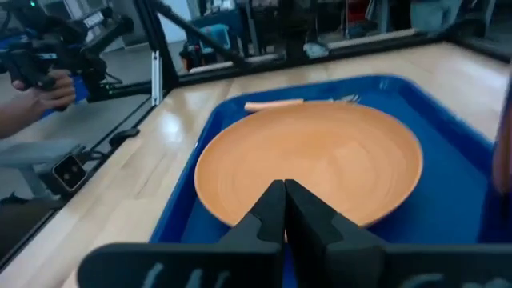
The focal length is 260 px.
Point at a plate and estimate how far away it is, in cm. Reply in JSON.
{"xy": [313, 156], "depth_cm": 32.4}
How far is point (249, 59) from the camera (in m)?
0.761
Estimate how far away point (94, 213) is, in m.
0.323
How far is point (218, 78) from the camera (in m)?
0.716
